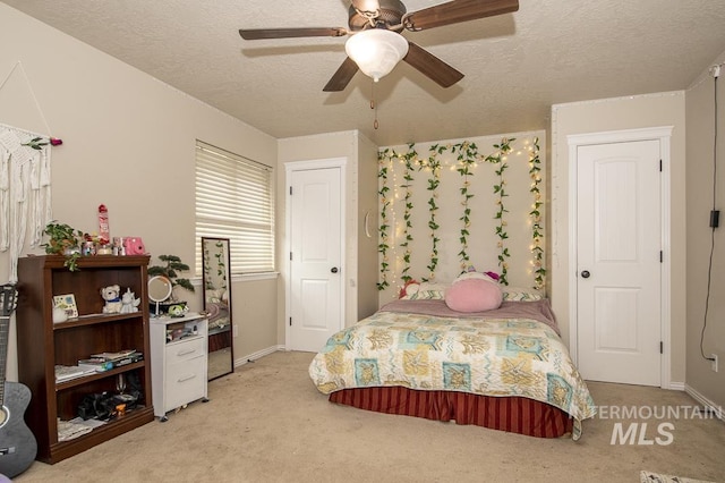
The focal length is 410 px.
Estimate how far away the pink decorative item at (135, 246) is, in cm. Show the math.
Endpoints: (123, 246), (144, 246)
Physical size ≈ 15.0 cm
Apparent size = 144 − 123 = 21 px
Distance from the camera = focal length × physical size / apparent size = 410 × 15.0 / 21 = 292.9 cm
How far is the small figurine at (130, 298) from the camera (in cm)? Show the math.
Endpoints: (128, 287), (128, 313)
Physical size ≈ 17.1 cm
Apparent size = 313 − 287 = 26 px
Distance from the camera = focal length × physical size / apparent size = 410 × 17.1 / 26 = 269.7 cm
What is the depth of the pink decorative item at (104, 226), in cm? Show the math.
Endpoints: (102, 203), (105, 244)
Physical size ≈ 26.5 cm
Apparent size = √((105 − 102)² + (244 − 203)²) = 41 px
Distance from the camera = focal length × physical size / apparent size = 410 × 26.5 / 41 = 265.0 cm
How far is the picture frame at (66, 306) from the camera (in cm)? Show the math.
Endpoints: (69, 293), (69, 319)
Physical size ≈ 15.5 cm
Apparent size = 319 − 293 = 26 px
Distance from the camera = focal length × physical size / apparent size = 410 × 15.5 / 26 = 244.4 cm
